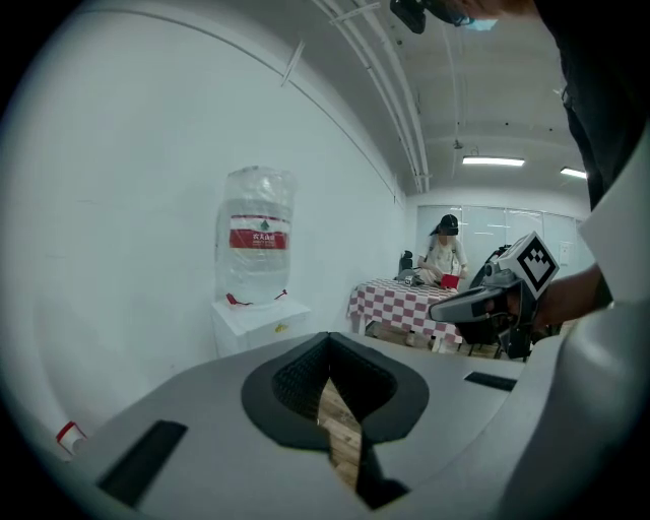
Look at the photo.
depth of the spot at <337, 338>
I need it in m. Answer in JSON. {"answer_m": 0.09}
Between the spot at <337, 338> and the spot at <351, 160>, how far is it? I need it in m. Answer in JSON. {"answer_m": 1.47}
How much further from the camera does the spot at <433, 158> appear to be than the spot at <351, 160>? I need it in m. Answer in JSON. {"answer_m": 1.50}
